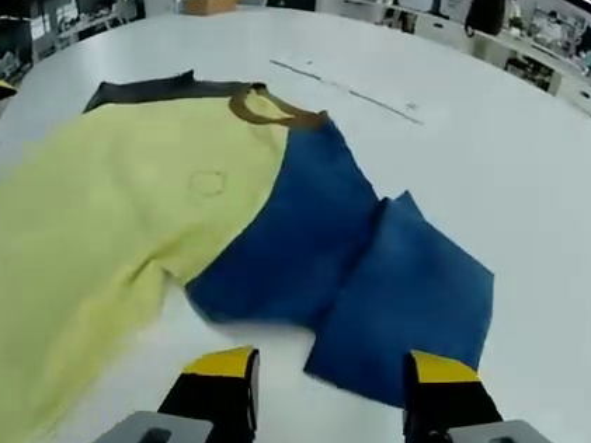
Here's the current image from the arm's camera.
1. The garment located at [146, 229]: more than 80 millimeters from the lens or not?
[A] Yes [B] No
A
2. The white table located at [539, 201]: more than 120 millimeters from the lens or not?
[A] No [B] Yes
B
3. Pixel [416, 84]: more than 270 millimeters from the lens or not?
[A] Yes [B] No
A
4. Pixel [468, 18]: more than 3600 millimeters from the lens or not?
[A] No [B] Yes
A
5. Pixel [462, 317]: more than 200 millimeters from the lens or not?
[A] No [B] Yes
A
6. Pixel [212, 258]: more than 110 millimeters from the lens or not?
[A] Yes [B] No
A
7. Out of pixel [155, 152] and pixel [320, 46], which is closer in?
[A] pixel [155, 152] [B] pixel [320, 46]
A
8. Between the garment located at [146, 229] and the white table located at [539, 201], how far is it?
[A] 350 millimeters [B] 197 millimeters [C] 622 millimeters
A
